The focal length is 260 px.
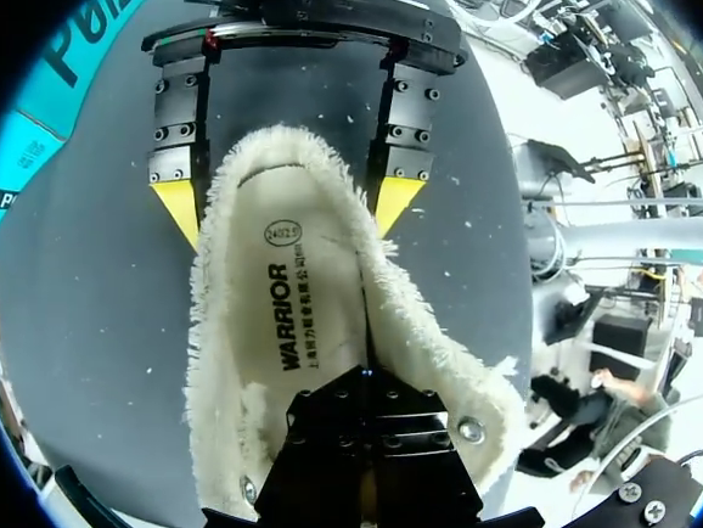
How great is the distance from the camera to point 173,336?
0.394ft

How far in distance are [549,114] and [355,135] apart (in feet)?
7.123

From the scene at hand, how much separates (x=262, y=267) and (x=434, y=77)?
11.1 cm

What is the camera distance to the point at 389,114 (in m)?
0.091

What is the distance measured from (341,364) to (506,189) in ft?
0.601

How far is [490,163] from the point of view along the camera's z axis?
0.174 m

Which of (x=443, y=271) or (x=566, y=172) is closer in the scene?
(x=443, y=271)

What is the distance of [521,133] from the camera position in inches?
45.99

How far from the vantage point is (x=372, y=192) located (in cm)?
11.2

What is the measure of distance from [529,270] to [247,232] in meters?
0.214

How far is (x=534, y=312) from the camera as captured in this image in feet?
2.428

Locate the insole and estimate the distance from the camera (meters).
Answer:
(291,308), 0.109 meters

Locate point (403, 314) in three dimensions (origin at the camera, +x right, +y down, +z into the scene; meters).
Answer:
(0.017, 0.016, 0.082)

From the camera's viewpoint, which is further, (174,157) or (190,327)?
(190,327)

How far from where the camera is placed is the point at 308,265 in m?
0.110

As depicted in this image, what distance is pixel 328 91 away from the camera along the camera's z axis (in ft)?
0.469

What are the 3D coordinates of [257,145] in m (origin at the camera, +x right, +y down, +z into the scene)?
(-0.040, -0.050, 0.095)
